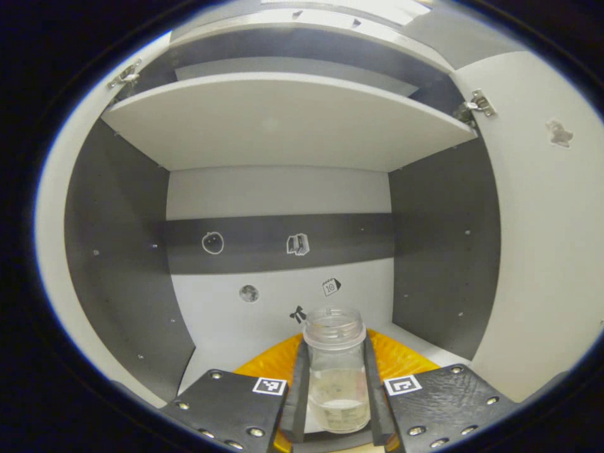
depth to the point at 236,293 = 375 millimetres.
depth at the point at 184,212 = 365 millimetres.
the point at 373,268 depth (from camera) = 432 millimetres.
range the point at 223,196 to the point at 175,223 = 123 millimetres.
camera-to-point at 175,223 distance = 359 millimetres.
